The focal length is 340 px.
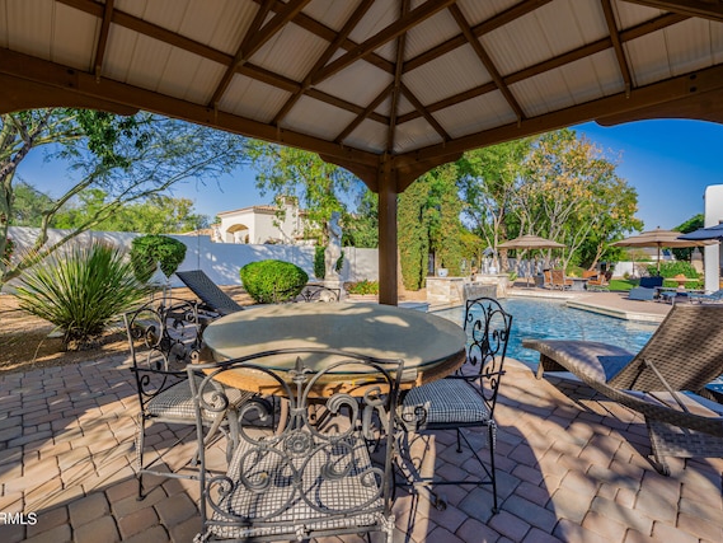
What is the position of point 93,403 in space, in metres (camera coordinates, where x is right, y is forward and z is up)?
(-2.24, 2.81, -1.10)

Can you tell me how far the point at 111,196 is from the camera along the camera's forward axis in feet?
29.3

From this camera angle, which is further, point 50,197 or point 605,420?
point 50,197

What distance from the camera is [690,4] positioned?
2071mm

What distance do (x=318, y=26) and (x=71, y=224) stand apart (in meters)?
21.8

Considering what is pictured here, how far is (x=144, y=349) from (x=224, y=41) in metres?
3.87

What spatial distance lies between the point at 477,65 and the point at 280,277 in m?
6.28

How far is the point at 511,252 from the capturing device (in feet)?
75.7

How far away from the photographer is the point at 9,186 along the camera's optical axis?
6.31 metres

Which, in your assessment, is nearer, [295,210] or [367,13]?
[367,13]

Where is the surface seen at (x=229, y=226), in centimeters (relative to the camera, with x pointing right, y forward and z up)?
(-1016, 2604, 342)

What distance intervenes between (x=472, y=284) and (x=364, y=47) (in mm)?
9186

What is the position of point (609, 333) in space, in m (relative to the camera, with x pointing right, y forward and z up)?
(4.80, 6.73, -1.21)

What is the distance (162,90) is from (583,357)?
445 cm

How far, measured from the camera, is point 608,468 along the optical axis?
2.04 metres

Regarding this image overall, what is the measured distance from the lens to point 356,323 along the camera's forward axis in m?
2.29

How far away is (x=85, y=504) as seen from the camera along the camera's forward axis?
1.69 metres

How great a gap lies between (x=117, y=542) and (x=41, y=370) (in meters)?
3.17

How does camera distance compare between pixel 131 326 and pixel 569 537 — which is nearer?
pixel 569 537

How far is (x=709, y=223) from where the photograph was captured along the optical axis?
47.6 ft

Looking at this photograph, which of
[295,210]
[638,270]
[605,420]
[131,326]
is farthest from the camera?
[638,270]

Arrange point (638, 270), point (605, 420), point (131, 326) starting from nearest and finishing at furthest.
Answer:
point (131, 326) → point (605, 420) → point (638, 270)

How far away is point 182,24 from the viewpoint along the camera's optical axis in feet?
9.11
